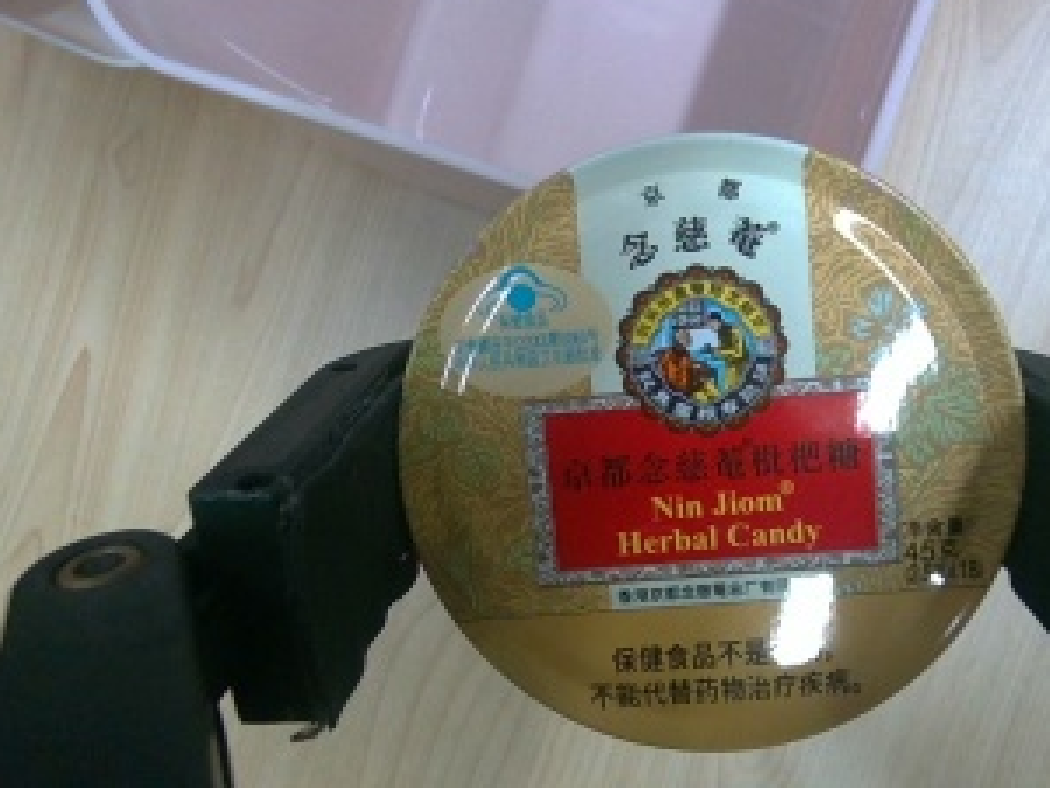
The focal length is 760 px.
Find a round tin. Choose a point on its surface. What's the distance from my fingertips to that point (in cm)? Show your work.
Where the fingertips would meet: at (691, 418), depth ≈ 11.4 cm
Round tin: at (712, 439), depth ≈ 8.2 cm
Ahead = object depth − fingertip depth = 8.2 − 11.4 = -3.2 cm
Right of the fingertips ≈ 0.0 cm
Down from the fingertips ≈ 0.0 cm
Straight-line distance = √(ahead² + right² + down²) = √((-3.2)² + 0.0² + 0.0²) = 3.2 cm
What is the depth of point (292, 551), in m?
0.065
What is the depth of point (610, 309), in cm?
8.2
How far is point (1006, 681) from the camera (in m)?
0.256
